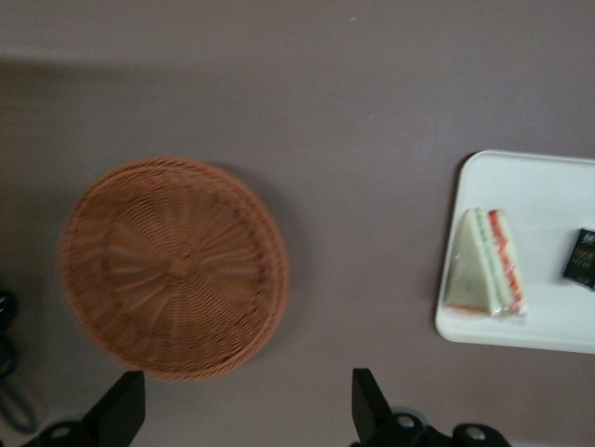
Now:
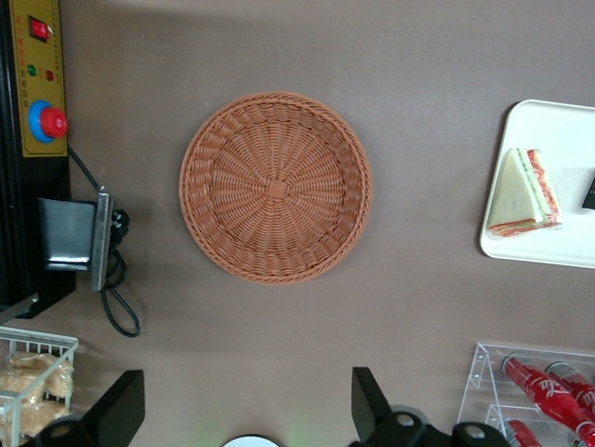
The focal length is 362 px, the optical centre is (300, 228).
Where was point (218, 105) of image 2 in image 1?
[108, 169]
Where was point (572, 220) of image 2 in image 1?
[550, 293]
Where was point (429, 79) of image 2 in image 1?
[361, 129]
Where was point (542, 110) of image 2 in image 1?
[504, 162]
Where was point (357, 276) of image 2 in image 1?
[288, 361]
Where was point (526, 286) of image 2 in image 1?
[498, 371]
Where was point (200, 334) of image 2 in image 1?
hidden
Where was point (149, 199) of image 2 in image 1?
[38, 278]
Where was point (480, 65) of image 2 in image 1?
[423, 110]
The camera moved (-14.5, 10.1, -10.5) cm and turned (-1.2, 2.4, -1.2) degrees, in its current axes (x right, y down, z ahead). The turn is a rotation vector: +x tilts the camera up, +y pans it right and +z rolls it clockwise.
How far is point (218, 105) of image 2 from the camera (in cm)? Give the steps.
Match in image 1: (108, 169)
Lens distortion: small
With the camera's turn undone = (108, 169) rotated by (1.2, -2.4, 1.2) degrees = (89, 155)
Disparity in x = 89 - 218 = -129 px
Pixels from centre = 89 - 300 = -211 px
Depth = (focal length · move right - pixels from centre · move ahead) / disparity = (362 · (-14.5) - (-211) · (-10.5)) / (-129) = (-5249 - 2215.5) / (-129) = -7464.5 / (-129) = 57.9 cm
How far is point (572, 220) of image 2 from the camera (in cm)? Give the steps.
Match in image 1: (550, 293)
Lens distortion: small
With the camera's turn undone = (550, 293) rotated by (1.2, -2.4, 1.2) degrees = (526, 288)
Disparity in y = 288 - 220 = 68 px
Pixels from centre = 288 - 228 = 60 px
Depth = (focal length · move down - pixels from centre · move ahead) / disparity = (362 · 10.1 - 60 · (-10.5)) / 68 = (3656.2 - (-630)) / 68 = 4286.2 / 68 = 63.0 cm
